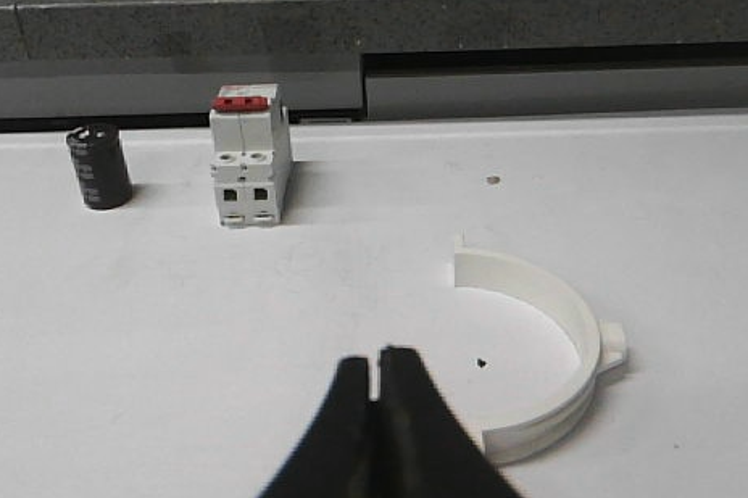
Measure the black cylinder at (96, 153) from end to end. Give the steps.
Real size ≈ 5.2 cm
Endpoints: (88, 124), (112, 206)
Size in the image = √((112 - 88)² + (206 - 124)²) = 85 px
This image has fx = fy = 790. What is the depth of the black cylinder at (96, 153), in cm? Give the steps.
Distance = focal length · real size / size in the image = 790 · 5.2 / 85 = 48.3 cm
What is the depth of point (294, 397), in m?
0.352
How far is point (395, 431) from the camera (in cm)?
9.0
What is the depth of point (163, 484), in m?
0.315
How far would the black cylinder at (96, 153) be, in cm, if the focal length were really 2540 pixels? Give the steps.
Distance = focal length · real size / size in the image = 2540 · 5.2 / 85 = 155.4 cm
